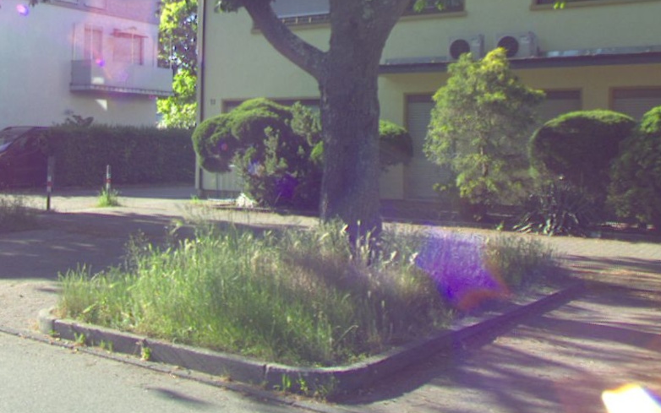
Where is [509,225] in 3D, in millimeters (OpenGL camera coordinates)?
(3277, -285, -17005)

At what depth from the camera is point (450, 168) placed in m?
15.7

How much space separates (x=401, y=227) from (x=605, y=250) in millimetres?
5645

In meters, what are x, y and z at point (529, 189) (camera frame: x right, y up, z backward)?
(3.23, 0.31, -15.00)

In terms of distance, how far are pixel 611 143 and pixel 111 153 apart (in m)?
15.2

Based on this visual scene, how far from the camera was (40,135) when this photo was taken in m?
23.8

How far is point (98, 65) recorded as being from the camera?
97.5 ft

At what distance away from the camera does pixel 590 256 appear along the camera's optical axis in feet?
40.2

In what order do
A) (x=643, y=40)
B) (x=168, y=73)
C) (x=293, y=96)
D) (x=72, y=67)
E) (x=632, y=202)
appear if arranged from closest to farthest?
(x=632, y=202)
(x=643, y=40)
(x=293, y=96)
(x=72, y=67)
(x=168, y=73)

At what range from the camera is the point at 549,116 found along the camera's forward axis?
17440mm

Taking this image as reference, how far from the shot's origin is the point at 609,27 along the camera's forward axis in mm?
16666

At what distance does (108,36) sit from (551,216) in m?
20.2

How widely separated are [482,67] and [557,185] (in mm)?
2302

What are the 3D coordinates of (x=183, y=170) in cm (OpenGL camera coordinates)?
(-503, 118, -2836)

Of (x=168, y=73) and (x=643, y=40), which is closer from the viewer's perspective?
(x=643, y=40)

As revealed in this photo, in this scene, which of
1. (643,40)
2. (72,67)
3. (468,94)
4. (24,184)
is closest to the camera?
(468,94)

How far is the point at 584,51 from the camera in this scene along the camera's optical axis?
1689 centimetres

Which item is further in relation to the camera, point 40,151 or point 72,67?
point 72,67

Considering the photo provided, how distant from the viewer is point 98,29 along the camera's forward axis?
2944 centimetres

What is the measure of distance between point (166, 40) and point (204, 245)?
27055mm

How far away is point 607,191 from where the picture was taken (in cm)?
1518

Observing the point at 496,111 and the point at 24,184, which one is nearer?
the point at 496,111

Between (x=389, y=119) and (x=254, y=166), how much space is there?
332cm
